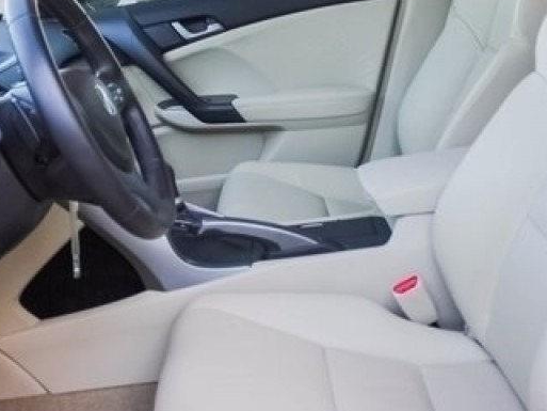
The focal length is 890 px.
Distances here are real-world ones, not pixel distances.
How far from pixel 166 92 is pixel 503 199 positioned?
1.51 m

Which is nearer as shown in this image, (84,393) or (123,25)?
(84,393)

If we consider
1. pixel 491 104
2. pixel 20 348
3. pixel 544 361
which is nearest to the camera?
pixel 544 361

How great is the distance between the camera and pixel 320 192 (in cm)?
236

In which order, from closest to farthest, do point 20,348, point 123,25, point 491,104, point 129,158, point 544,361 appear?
1. point 544,361
2. point 129,158
3. point 20,348
4. point 491,104
5. point 123,25

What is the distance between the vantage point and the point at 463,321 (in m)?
1.75

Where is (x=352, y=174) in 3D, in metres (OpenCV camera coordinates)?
(0.23, -0.09, 2.57)

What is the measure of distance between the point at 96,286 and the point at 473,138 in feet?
3.20

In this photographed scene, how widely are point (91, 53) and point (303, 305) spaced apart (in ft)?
1.95

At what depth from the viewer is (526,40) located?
6.80 feet

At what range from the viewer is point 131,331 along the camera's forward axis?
5.79 ft

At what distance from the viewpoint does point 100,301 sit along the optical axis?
5.84ft

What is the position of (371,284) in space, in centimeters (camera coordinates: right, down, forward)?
(20, 16, 180)

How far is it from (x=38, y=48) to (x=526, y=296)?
2.71 ft

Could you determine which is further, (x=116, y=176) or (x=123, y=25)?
(x=123, y=25)

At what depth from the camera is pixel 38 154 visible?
1.41 metres

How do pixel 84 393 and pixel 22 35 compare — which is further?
pixel 84 393

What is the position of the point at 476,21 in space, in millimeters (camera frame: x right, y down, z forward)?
(566, -511, 2438)

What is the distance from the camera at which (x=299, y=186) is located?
2.39 meters

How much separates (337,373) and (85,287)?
594 mm

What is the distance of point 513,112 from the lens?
5.45 feet

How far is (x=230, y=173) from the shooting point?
2.60 metres

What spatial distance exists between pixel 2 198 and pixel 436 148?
46.3 inches
